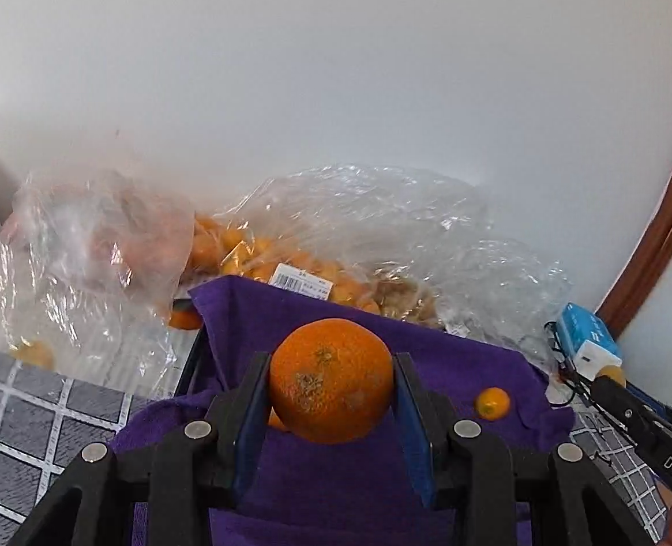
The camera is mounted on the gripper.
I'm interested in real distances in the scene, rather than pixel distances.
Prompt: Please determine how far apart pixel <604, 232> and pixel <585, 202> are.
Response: 9.3 cm.

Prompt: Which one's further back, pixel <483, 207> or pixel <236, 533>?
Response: Pixel <483, 207>.

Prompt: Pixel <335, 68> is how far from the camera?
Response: 32.8 cm.

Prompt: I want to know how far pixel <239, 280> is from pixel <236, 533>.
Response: 20.5 cm.

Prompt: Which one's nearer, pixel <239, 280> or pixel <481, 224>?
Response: Pixel <239, 280>.

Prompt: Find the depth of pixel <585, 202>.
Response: 45.1 cm.

